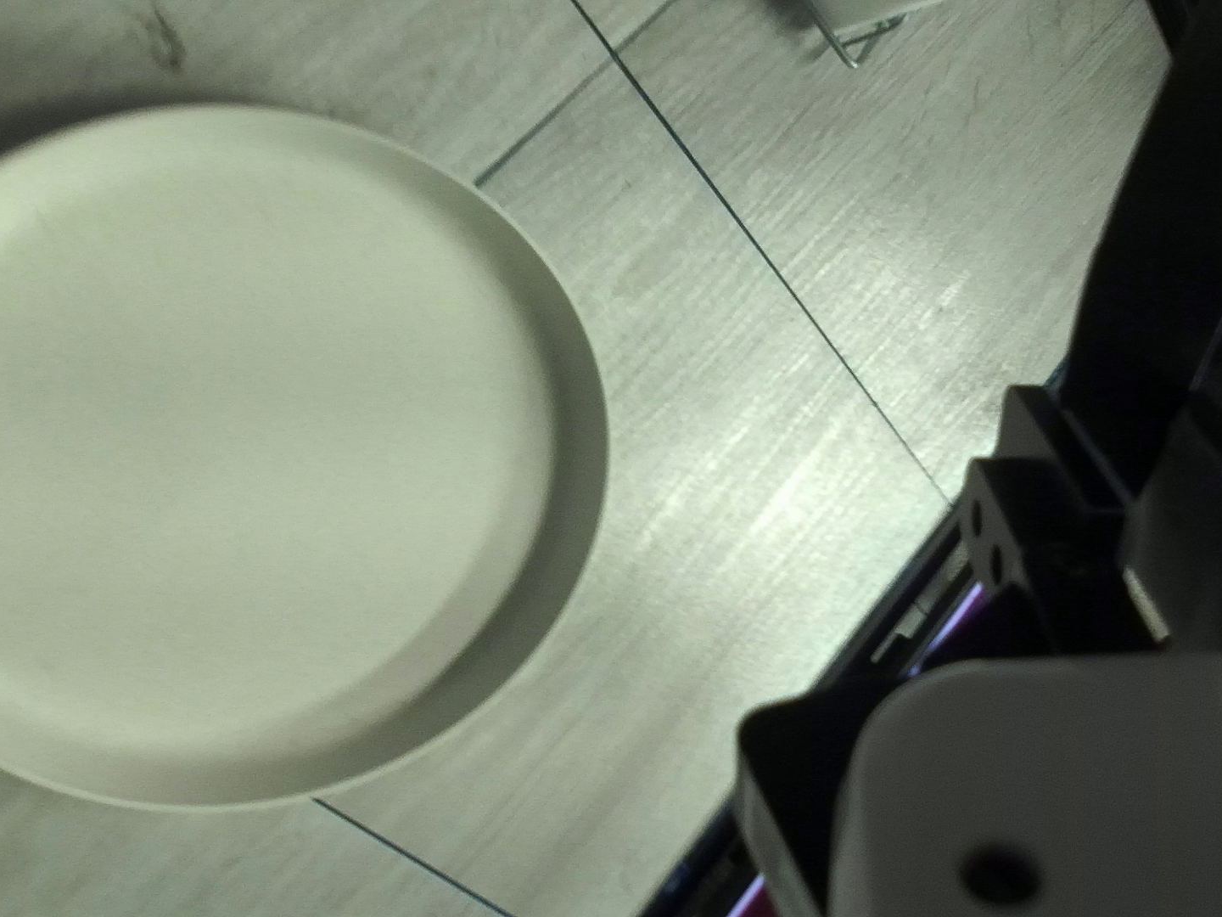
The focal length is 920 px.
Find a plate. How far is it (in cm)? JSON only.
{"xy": [271, 428], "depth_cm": 34.4}
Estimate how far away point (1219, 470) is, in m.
0.130
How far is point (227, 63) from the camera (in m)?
0.323
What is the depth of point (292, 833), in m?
0.372
